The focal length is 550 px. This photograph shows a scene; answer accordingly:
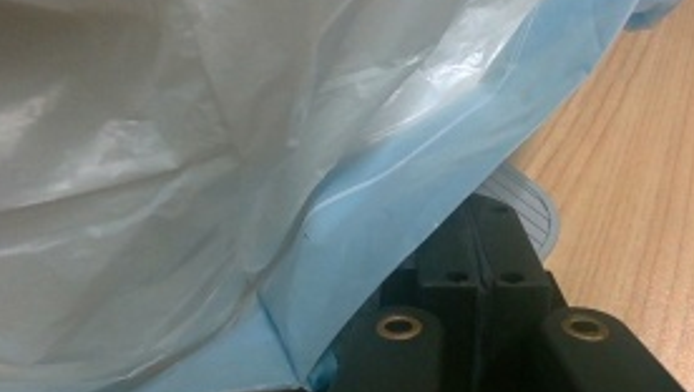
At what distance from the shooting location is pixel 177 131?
0.052 meters

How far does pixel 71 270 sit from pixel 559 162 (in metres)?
0.121

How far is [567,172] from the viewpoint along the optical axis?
139 mm

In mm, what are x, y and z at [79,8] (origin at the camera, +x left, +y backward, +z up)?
(20, -43, 14)

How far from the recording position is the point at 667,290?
4.53 inches

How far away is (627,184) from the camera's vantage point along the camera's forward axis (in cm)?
13.4

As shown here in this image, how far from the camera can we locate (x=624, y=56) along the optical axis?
6.50 inches

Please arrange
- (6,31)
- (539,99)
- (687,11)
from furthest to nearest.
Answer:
(687,11) > (539,99) > (6,31)

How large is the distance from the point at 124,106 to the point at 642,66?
0.160m

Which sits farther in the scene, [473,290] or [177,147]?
[473,290]

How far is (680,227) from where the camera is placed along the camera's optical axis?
12.5cm

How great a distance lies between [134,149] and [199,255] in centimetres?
1.6

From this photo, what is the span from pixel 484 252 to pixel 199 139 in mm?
47

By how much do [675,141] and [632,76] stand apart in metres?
0.028

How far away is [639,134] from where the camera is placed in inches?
5.69

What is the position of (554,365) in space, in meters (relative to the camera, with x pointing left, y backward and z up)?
(-0.024, -0.061, -0.020)

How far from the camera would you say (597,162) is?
140 millimetres

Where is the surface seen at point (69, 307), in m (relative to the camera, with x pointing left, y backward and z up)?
(0.027, -0.057, -0.011)

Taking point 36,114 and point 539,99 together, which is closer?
point 36,114

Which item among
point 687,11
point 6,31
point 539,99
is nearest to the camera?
point 6,31

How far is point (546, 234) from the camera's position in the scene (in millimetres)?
127

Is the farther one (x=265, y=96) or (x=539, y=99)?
(x=539, y=99)
